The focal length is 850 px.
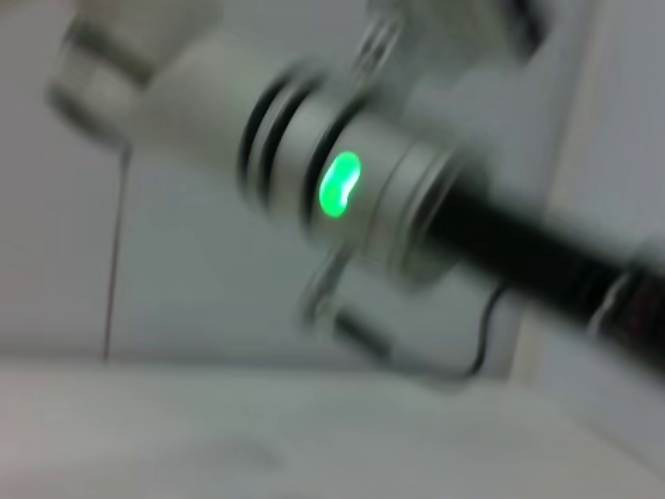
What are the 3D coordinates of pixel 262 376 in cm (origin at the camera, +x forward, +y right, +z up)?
(73.1, -6.1, -11.0)

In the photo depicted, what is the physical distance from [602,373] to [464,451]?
0.148 meters

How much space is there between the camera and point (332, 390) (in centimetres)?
72.9

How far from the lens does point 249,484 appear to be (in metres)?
0.544

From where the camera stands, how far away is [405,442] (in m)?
0.650

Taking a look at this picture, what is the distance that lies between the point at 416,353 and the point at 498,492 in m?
0.195

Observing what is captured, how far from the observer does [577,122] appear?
0.748 m

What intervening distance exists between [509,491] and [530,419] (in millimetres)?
153

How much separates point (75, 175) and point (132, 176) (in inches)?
1.62

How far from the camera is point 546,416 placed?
0.757 meters

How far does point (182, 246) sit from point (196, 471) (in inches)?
7.54

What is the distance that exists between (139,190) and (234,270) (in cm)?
10.0

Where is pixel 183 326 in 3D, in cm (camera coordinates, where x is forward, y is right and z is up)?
(68.4, -12.0, -6.3)

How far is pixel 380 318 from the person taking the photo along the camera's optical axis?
2.450 feet

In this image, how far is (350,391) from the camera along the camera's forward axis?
2.406ft

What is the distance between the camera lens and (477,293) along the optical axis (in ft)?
2.541

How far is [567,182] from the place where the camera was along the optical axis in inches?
29.67

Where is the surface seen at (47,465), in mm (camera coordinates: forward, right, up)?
(526, -177, -135)
